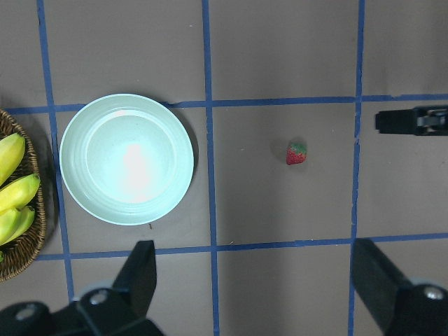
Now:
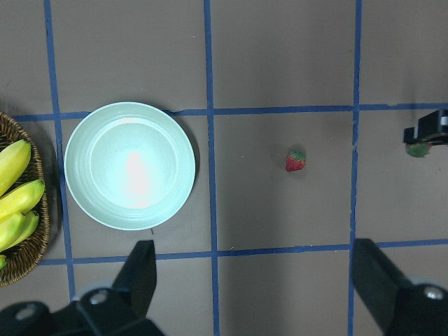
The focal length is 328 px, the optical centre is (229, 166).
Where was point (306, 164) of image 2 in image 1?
[307, 157]
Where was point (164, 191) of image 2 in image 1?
[162, 185]
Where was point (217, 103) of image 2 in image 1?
[216, 94]
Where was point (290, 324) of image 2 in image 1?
[290, 318]
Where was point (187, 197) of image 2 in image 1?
[186, 191]
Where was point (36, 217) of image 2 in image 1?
[32, 212]
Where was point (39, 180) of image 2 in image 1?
[34, 175]
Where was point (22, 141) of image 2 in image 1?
[15, 134]
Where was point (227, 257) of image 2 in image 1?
[226, 252]
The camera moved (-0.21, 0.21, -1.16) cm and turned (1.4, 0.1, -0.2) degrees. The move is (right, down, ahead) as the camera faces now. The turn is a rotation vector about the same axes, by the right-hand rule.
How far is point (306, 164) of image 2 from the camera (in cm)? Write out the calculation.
Same point in image 1: (307, 157)
Lens distortion: small
Without the rotation = (307, 157) rotated by (-1.4, -0.1, 0.2) degrees = (306, 165)
Parallax in y = 165 - 164 = 1 px, too small to triangulate
Depth by eye ≈ 54.0 cm
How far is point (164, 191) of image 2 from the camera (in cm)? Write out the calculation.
Same point in image 1: (162, 185)
Lens distortion: small
Without the rotation = (162, 185) rotated by (-1.4, -0.1, 0.2) degrees = (161, 193)
Parallax in x = 161 - 164 = -3 px, too small to triangulate
Depth by eye ≈ 52.2 cm
